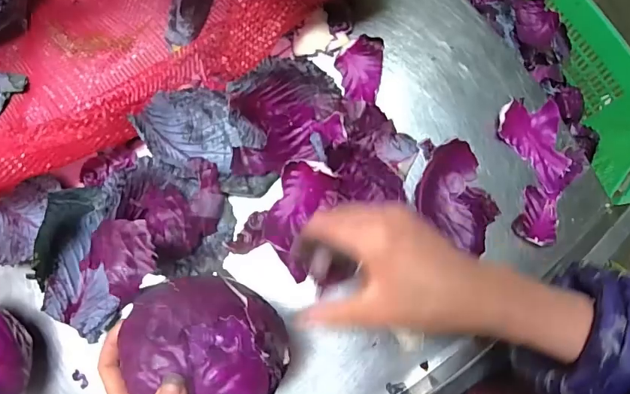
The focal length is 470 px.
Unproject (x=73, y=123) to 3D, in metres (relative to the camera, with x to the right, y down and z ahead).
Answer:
(-0.212, -0.070, 0.373)

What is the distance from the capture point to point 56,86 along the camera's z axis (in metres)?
0.436

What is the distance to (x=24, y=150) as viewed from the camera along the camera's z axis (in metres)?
0.355

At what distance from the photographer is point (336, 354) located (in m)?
0.411

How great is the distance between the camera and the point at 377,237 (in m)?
0.272

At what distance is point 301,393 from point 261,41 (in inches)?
12.74

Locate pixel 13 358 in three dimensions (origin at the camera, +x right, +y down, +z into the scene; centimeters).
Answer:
(-26.7, 14.7, 33.8)

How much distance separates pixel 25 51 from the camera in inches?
17.58

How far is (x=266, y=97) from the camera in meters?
0.426

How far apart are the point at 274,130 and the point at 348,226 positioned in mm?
176

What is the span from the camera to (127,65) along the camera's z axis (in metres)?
0.451

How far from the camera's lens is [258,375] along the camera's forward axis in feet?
0.888

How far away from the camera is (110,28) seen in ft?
1.490

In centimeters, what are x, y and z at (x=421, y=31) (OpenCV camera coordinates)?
(12.1, -17.4, 46.7)
